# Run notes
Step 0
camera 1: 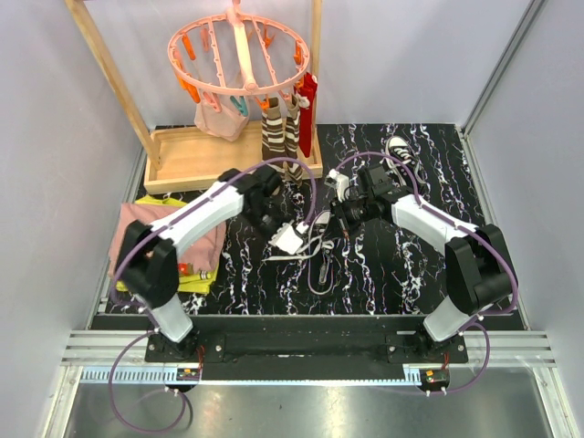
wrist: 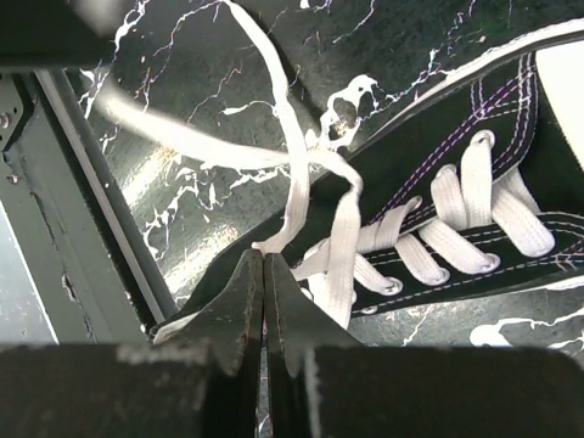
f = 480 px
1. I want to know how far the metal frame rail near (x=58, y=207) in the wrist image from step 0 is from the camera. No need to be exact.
around 401mm
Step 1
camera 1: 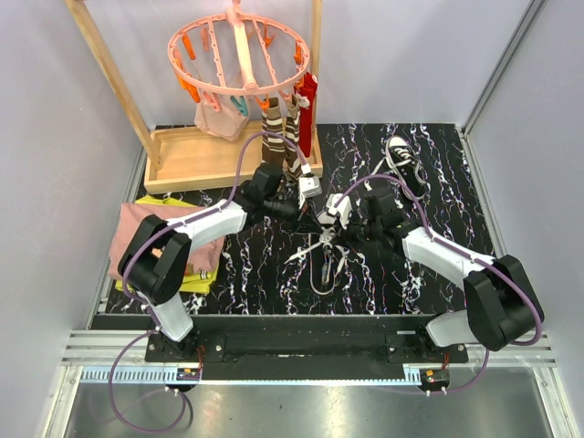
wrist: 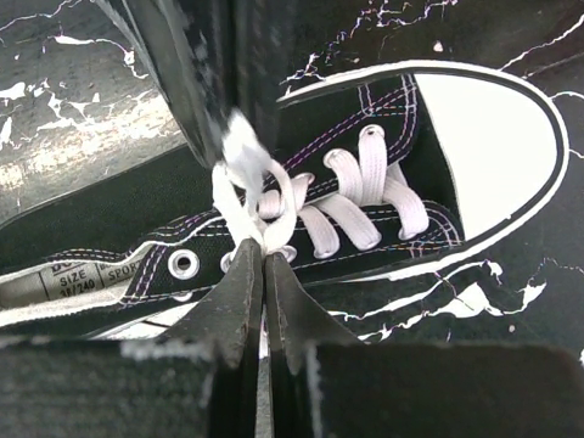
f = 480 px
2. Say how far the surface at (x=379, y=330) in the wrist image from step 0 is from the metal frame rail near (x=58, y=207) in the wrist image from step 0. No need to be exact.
around 297mm
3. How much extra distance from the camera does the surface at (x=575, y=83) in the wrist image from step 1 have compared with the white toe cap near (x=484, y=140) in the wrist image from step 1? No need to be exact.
around 45mm
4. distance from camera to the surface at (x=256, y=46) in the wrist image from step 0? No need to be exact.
around 266mm
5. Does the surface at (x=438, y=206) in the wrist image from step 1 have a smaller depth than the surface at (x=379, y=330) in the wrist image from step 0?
yes
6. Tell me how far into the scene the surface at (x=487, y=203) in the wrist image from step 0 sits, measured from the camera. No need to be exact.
around 157mm
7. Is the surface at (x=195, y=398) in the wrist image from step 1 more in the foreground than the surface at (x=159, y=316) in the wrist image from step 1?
yes
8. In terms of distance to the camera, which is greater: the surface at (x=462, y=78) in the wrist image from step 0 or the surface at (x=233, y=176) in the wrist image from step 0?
the surface at (x=233, y=176) in the wrist image from step 0
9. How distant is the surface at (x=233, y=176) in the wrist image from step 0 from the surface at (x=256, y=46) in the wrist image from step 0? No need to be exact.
around 77mm
